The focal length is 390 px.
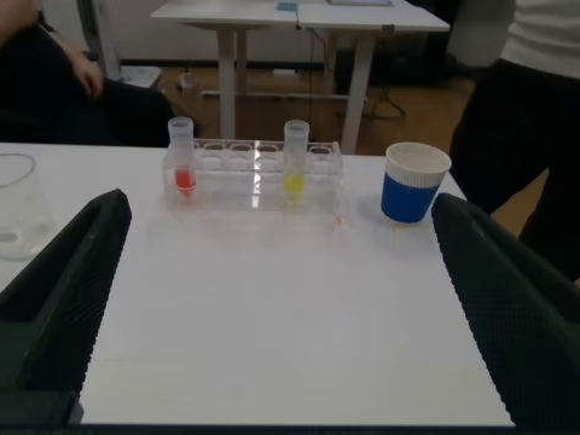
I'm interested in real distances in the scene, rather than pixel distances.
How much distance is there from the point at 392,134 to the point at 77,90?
180.4cm

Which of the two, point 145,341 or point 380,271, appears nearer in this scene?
point 145,341

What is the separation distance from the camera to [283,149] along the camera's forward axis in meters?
0.508

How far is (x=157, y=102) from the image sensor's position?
134.0 cm

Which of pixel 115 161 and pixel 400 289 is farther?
pixel 115 161

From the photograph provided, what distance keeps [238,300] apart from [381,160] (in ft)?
1.236

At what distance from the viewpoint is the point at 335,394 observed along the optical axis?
34.8 centimetres

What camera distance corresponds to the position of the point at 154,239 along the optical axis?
0.485 m

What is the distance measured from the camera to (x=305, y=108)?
2651 mm

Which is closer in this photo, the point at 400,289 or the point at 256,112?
the point at 400,289

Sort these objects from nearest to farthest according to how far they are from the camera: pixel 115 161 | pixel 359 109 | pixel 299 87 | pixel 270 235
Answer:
pixel 270 235 < pixel 115 161 < pixel 359 109 < pixel 299 87

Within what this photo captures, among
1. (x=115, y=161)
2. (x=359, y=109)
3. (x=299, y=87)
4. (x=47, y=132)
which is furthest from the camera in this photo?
(x=299, y=87)

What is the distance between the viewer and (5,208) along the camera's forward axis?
400mm

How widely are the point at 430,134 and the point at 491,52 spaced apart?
1.475 metres

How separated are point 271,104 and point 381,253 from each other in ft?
7.698

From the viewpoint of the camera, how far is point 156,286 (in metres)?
0.425

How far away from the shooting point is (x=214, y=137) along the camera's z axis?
227.2 cm

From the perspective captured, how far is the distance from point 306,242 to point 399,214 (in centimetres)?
13.1

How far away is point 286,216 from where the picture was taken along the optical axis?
541 mm

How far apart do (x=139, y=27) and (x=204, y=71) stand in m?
0.633

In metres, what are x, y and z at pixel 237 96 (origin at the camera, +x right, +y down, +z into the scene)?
(-0.376, -0.861, 2.769)

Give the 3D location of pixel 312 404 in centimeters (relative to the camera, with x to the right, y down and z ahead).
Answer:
(1.9, 16.1, 33.9)

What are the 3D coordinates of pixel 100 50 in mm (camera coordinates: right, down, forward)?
(-1006, -892, 1998)
